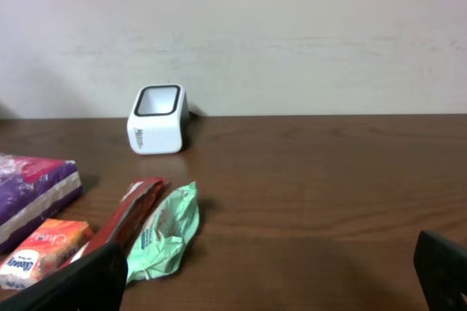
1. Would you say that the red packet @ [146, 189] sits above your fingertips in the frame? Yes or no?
Yes.
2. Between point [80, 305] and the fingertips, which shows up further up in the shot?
In the shot, the fingertips appear further up.
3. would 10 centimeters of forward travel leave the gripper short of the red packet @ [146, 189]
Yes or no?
yes
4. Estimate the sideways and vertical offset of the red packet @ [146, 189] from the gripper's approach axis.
Move the gripper 15.1 centimeters to the left and 11.5 centimeters down.
